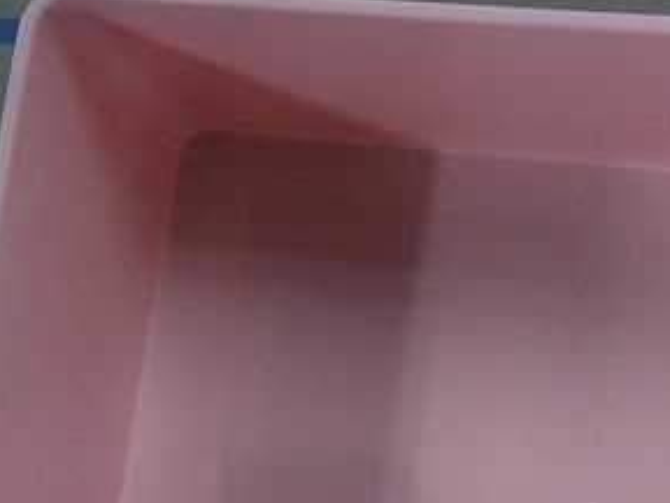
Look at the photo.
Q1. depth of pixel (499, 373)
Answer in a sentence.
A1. Judging by eye, pixel (499, 373) is 34.4 cm from the camera.

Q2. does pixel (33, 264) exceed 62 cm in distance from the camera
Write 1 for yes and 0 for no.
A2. 0

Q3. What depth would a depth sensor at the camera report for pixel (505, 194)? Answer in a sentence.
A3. From the viewpoint of this photo, pixel (505, 194) is 35.3 cm away.

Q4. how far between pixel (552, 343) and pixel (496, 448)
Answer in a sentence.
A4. The Euclidean distance from pixel (552, 343) to pixel (496, 448) measures 3.8 cm.

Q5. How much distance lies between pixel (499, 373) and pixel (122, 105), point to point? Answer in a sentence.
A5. The Euclidean distance from pixel (499, 373) to pixel (122, 105) measures 14.6 cm.

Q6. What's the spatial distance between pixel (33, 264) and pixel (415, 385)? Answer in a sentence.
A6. The estimated distance from pixel (415, 385) to pixel (33, 264) is 12.8 cm.

